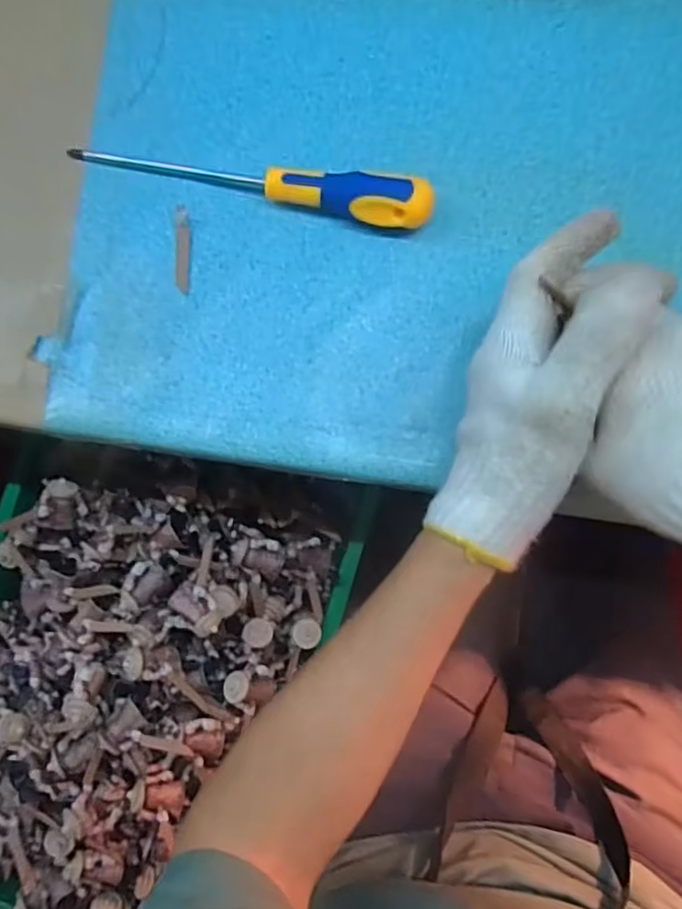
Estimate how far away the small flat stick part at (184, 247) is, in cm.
42.7
